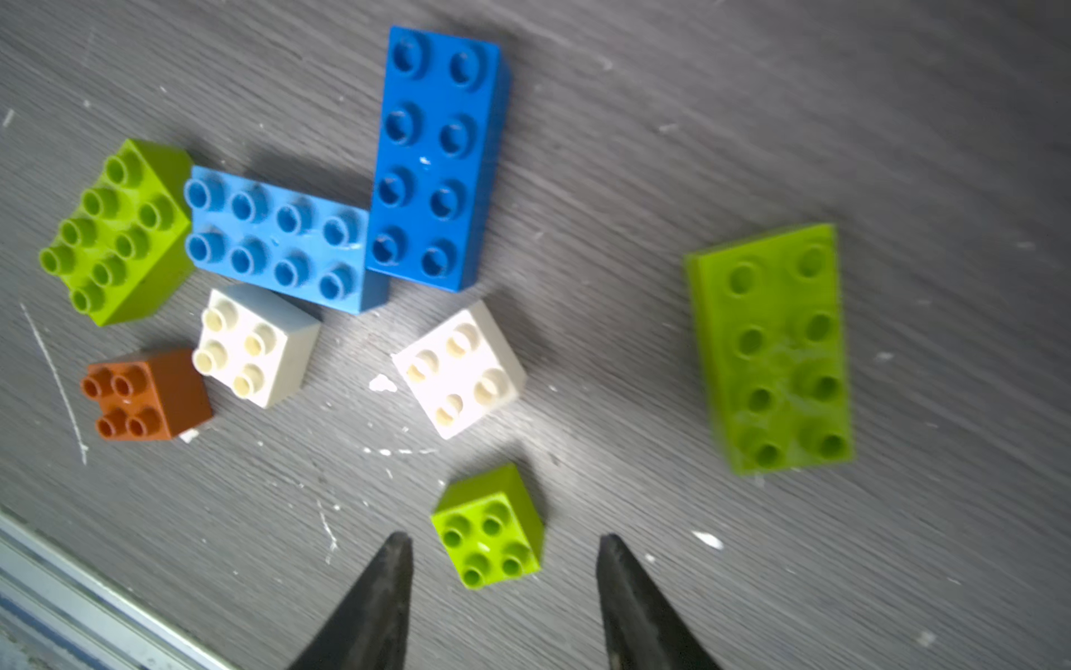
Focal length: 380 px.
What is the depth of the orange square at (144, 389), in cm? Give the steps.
True span ≈ 3.1 cm
Endpoints: (139, 360), (155, 440)
Apparent span = √((155 − 139)² + (440 − 360)²) = 82 px
Depth = focal length × true span / apparent span = 380 × 3.1 / 82 = 14.4 cm
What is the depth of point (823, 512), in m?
0.13
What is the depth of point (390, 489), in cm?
15.9
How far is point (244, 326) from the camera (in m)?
0.13
